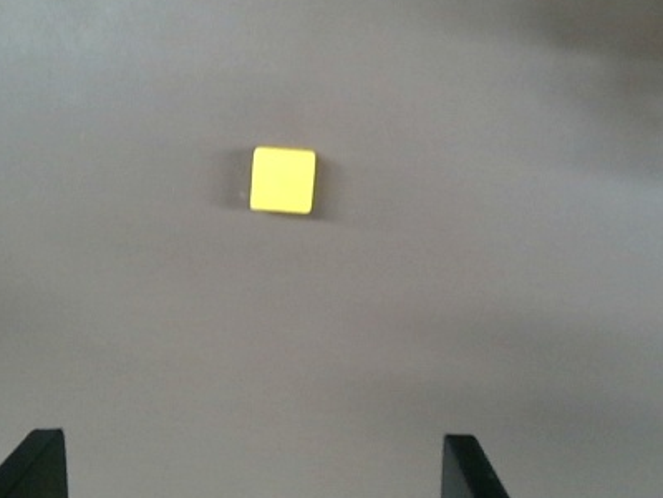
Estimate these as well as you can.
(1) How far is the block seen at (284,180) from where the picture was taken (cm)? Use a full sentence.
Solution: The z-distance from the camera to the block seen at (284,180) is 51.9 centimeters.
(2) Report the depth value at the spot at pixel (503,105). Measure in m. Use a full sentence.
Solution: Looking through the camera, the spot at pixel (503,105) is about 0.559 meters away.
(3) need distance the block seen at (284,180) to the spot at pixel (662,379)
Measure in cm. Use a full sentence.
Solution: The direct distance between the block seen at (284,180) and the spot at pixel (662,379) works out to 39.8 centimeters.
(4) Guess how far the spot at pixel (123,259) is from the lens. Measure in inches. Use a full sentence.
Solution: Measured from the camera, the spot at pixel (123,259) is 22.5 inches away.
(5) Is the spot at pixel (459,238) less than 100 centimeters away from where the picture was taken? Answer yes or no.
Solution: yes
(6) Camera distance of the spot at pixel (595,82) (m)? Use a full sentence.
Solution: The spot at pixel (595,82) appears at a camera distance of 0.558 meters.
